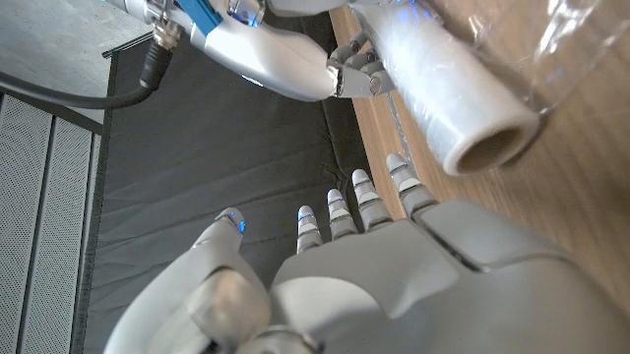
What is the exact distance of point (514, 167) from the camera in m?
0.133

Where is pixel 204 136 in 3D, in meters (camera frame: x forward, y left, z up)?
(0.673, 0.326, 0.132)

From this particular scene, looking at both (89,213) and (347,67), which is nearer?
(347,67)

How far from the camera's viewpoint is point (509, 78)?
12.4cm

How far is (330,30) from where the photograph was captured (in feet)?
2.224

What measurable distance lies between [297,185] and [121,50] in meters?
0.886

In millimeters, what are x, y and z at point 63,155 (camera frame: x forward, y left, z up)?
(1144, 1288, 130)

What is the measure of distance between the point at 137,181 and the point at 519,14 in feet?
2.837

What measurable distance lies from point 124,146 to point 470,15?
3.047ft

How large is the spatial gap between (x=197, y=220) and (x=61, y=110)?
1212mm

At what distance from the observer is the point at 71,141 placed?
118.7 cm

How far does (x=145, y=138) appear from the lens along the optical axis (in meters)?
0.718

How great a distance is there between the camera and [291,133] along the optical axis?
2.049 ft

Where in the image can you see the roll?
(443, 93)

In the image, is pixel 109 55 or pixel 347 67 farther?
pixel 109 55

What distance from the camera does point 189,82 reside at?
0.736m

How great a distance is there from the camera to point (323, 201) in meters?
0.571

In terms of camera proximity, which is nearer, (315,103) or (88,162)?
(315,103)
